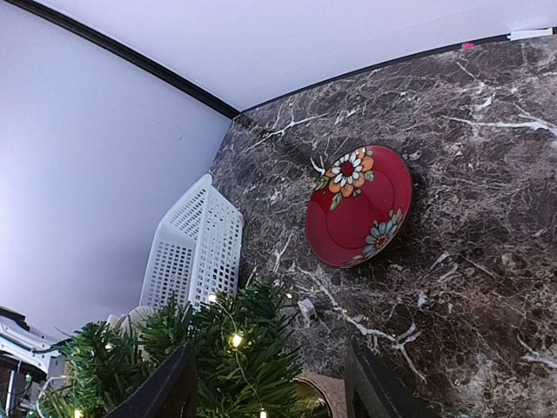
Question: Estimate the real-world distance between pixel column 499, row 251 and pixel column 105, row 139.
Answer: 0.891 m

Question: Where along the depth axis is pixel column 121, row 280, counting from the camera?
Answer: 0.802 m

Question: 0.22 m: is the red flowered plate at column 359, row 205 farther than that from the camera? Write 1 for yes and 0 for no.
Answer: 1

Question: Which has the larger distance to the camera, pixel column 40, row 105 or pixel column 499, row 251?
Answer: pixel column 40, row 105

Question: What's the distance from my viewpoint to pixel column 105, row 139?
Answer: 0.746 m

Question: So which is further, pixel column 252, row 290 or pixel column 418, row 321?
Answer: pixel column 418, row 321

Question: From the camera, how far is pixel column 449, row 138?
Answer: 0.284 m

